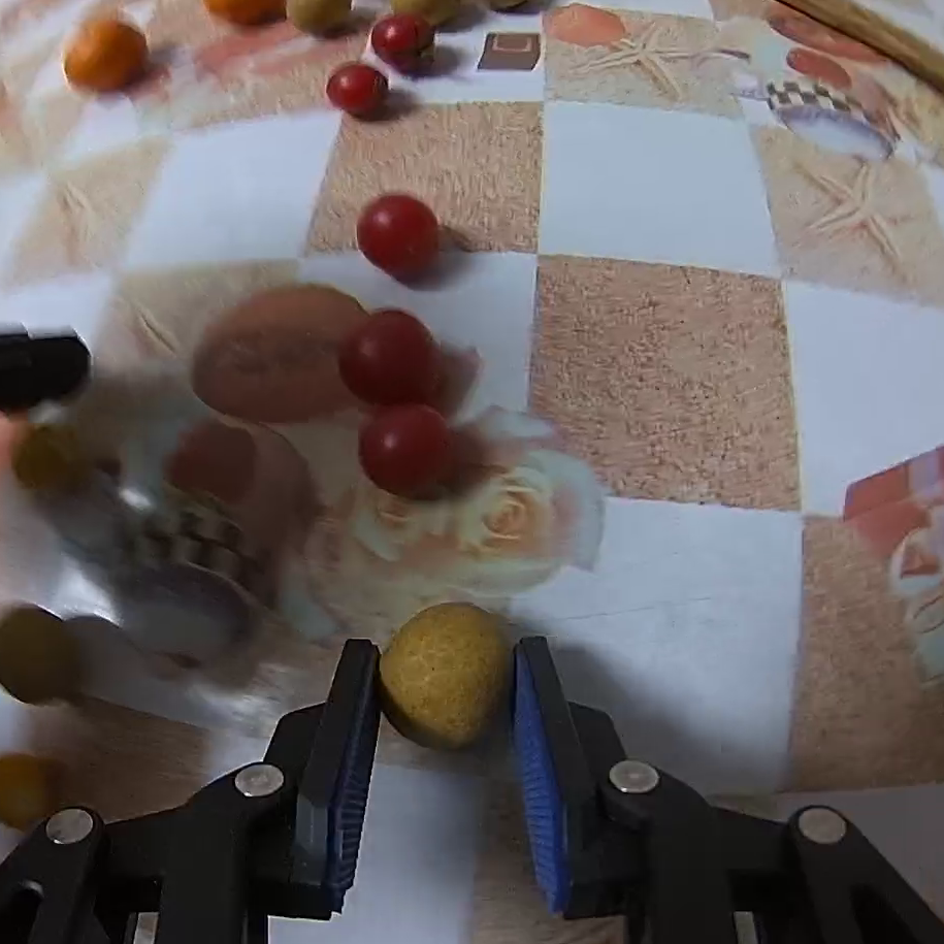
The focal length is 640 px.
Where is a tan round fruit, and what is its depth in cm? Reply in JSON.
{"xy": [448, 654], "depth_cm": 10.9}
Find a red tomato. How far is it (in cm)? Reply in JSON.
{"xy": [402, 441], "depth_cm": 13.0}
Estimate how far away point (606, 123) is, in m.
0.166
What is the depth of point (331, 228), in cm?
16.9
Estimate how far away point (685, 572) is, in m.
0.131
